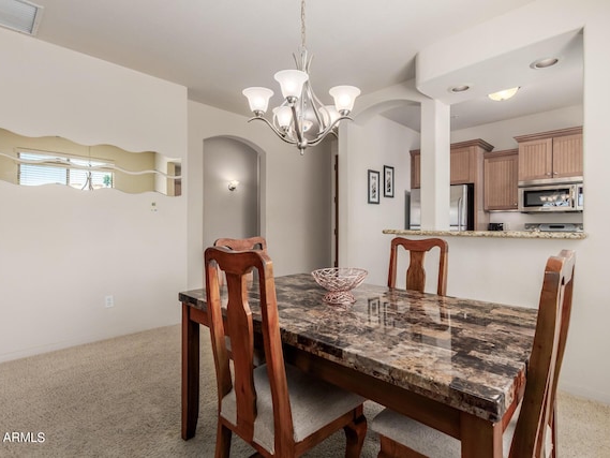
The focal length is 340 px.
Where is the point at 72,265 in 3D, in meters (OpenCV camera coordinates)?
(-2.06, 0.32, 3.03)

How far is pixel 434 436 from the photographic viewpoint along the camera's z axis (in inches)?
40.8

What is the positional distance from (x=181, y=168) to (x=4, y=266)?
5.68ft

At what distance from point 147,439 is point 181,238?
2.30m

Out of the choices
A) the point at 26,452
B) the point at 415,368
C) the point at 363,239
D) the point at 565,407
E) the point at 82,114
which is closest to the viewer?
the point at 415,368

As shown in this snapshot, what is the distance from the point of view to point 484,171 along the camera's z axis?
496 cm

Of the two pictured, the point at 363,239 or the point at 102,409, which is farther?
the point at 363,239

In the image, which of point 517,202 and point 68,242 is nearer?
point 68,242

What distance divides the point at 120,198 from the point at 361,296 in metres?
2.70

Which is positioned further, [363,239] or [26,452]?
[363,239]

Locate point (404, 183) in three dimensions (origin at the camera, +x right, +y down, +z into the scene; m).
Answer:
(1.63, -0.73, 5.41)

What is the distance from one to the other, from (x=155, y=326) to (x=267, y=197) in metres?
2.36

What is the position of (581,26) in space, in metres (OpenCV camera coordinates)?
(1.76, -1.29, 2.08)

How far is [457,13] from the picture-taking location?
93.5 inches

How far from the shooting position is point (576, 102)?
4.24m

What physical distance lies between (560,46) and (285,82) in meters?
1.99

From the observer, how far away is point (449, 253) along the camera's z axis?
2.75 m

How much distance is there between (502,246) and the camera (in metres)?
2.44

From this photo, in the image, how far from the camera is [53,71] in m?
2.91

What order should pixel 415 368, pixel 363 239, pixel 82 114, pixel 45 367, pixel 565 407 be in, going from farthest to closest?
pixel 363 239
pixel 82 114
pixel 45 367
pixel 565 407
pixel 415 368

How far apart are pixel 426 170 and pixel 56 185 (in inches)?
132

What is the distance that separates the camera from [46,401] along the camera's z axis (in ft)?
6.90

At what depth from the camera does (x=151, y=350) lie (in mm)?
2940
